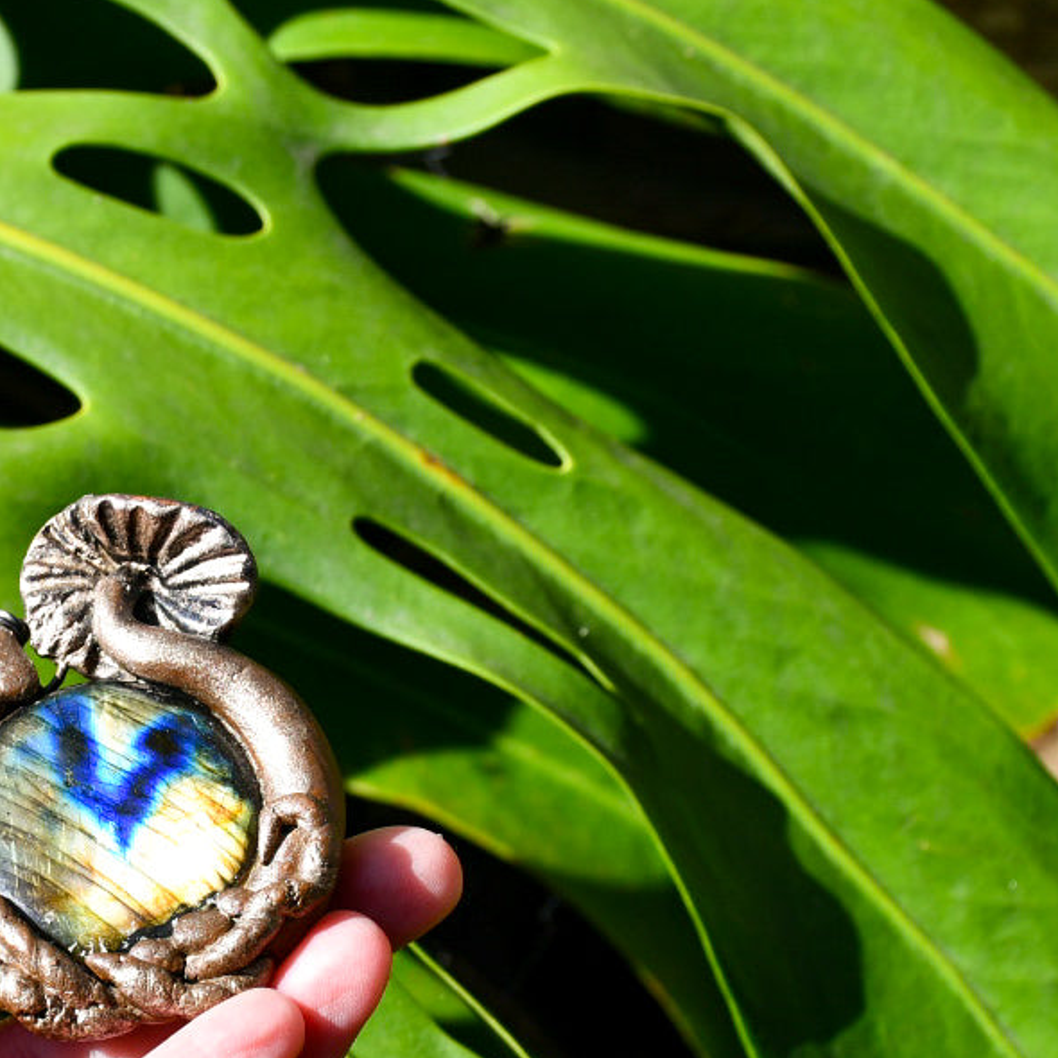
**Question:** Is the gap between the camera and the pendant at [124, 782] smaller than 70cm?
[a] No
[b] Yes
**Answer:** [b] Yes

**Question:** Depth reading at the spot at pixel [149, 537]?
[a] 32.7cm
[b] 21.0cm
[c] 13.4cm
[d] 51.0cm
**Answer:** [a] 32.7cm

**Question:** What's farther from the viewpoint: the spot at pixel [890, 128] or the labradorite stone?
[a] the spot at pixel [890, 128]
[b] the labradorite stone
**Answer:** [a] the spot at pixel [890, 128]

